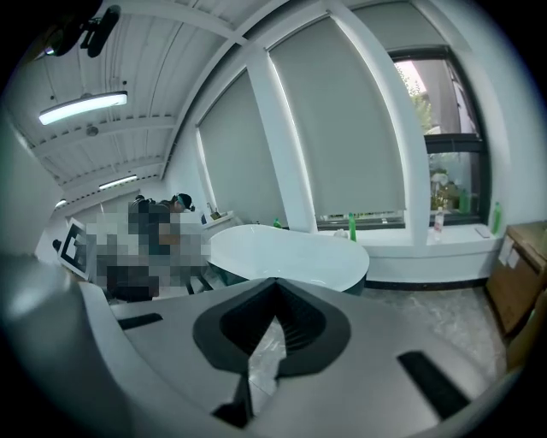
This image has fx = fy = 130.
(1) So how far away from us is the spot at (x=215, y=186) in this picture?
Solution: 200 cm.
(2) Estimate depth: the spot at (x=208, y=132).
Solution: 168 cm.
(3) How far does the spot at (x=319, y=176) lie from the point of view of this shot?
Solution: 104 cm.
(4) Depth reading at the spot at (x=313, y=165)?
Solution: 104 cm.
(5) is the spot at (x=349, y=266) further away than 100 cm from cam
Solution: No.
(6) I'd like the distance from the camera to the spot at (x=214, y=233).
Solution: 146 cm.
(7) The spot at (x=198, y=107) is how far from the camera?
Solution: 143 cm.
